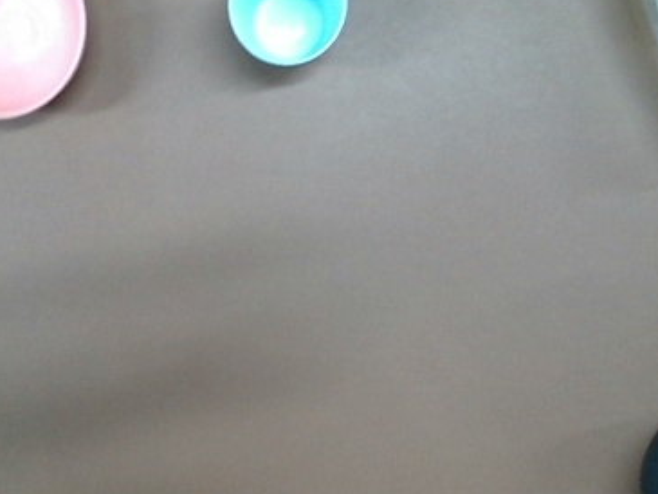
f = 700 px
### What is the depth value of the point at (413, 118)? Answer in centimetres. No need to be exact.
Measured from the camera, the point at (413, 118) is 56 centimetres away.

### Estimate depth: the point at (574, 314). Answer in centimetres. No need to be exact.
Relative to the camera, the point at (574, 314) sits at a depth of 59 centimetres.

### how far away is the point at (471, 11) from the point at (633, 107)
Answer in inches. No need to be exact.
As the crow flies, the point at (633, 107) to the point at (471, 11) is 6 inches.

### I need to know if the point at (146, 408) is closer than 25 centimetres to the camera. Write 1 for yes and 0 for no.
0

